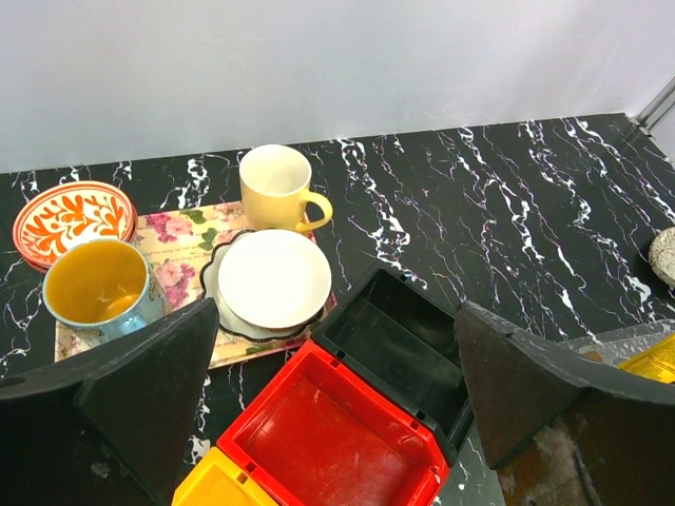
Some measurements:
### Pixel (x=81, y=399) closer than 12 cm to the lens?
yes

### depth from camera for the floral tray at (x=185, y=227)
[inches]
20.7 in

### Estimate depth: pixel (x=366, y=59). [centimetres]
55.8 cm

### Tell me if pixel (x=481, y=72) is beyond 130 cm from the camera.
no

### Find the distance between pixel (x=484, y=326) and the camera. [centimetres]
11.9 cm

